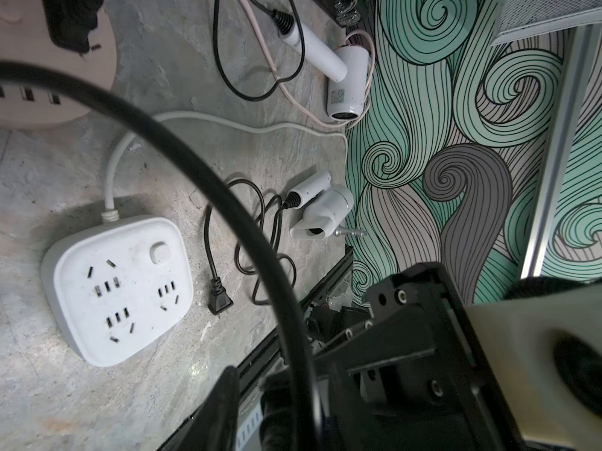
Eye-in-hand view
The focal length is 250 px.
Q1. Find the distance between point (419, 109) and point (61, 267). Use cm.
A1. approximately 71.0cm

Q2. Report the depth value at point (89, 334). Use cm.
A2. approximately 16.6cm

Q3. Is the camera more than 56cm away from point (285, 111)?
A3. no

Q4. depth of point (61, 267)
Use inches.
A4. approximately 6.0in

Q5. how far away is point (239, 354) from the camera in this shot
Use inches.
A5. approximately 14.0in

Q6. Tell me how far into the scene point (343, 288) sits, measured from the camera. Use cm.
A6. approximately 72.6cm

